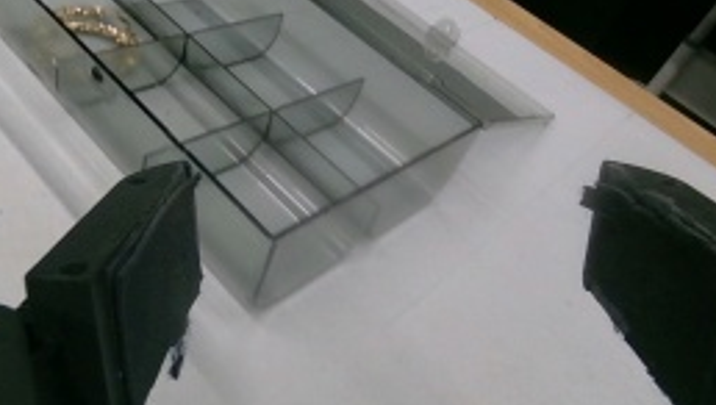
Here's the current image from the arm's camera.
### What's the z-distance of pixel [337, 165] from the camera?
27.3 cm

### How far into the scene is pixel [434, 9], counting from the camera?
42.8 cm

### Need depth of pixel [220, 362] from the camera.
19.1 cm

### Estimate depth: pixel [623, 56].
161.8 cm

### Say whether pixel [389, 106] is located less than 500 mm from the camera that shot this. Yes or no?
Yes

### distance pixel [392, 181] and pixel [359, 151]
7.1 cm

